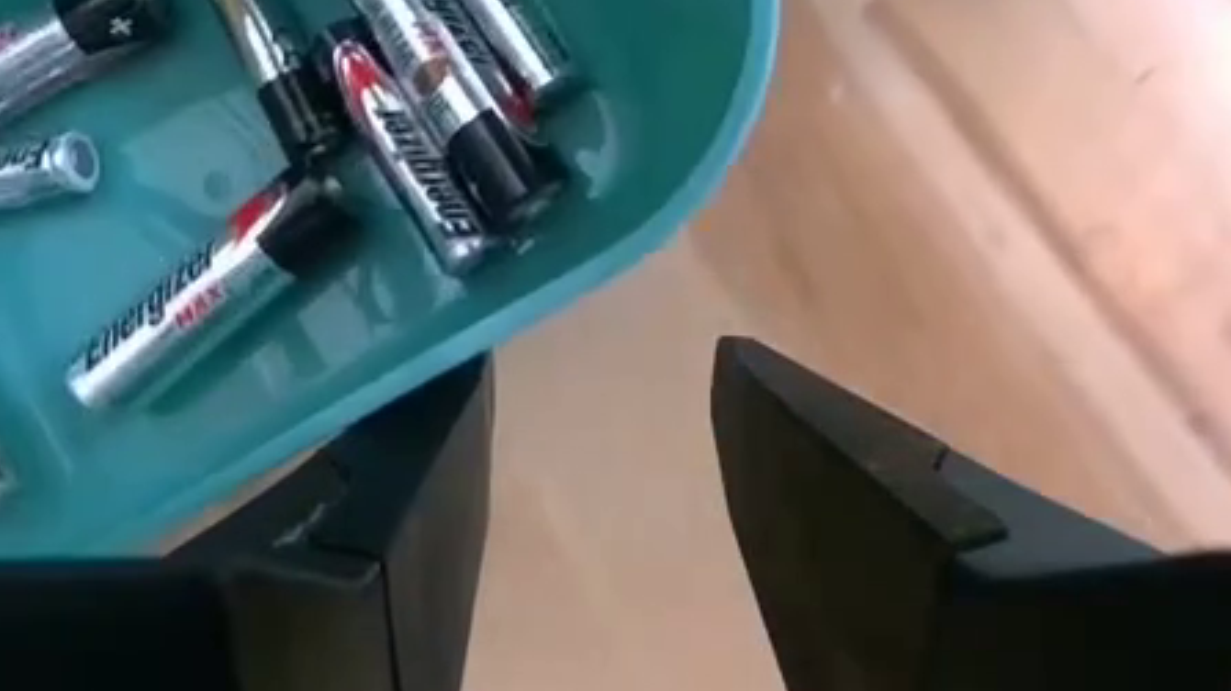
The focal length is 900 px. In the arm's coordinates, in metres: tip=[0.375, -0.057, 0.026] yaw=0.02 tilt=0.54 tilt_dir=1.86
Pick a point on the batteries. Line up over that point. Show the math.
Batteries: at (417, 67)
Where the gripper would land: (625, 374)
Offset right in the picture ≈ -0.029 m
Offset up in the picture ≈ 0.046 m
Picture right, in the arm's axes = (cos(yaw), sin(yaw)) = (cos(0.02), sin(0.02)) = (1.000, 0.020)
Picture up, in the arm's axes = (-sin(yaw), cos(yaw)) = (-0.020, 1.000)
Move = offset right × picture right + offset up × picture up = -0.029 × (1.000, 0.020) + 0.046 × (-0.020, 1.000) = (-0.030, 0.045) m
New position = tip + move = (0.375, -0.057) + (-0.030, 0.045) = (0.345, -0.012) m
Distance to move = √((-0.030)² + 0.045²) = 0.054 m
Lined up to begin with (within 0.02 m)? 0.054 ≥ 0.02, so no
